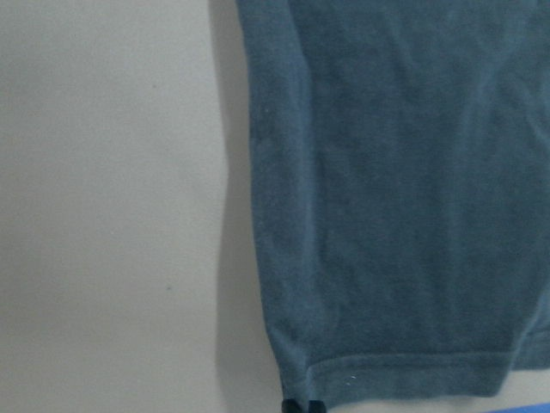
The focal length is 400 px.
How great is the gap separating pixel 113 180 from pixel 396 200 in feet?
0.420

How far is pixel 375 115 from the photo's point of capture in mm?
191

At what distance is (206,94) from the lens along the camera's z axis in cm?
17.5

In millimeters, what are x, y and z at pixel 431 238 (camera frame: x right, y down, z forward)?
(76, 15, 194)

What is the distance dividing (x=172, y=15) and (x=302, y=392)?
0.554ft

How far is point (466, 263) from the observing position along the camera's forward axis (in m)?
0.197

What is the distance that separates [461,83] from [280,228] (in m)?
0.119

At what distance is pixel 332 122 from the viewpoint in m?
0.187

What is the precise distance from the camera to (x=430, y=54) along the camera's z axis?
198mm

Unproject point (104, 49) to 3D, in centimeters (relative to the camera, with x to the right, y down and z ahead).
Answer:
(-7.1, -6.6, 16.6)

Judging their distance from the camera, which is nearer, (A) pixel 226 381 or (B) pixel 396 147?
(A) pixel 226 381

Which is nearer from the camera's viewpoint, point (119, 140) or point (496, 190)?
point (119, 140)

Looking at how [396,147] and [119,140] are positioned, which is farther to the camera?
[396,147]

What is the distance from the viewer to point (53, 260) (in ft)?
0.522

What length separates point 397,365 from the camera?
0.190 meters

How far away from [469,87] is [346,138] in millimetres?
71

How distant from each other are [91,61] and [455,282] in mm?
193

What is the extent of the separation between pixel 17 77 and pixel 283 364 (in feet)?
0.521

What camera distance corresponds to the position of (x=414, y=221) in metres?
0.193

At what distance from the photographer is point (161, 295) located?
16.8 centimetres

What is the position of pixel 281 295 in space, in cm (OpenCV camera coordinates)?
(0.3, 3.7, 17.0)
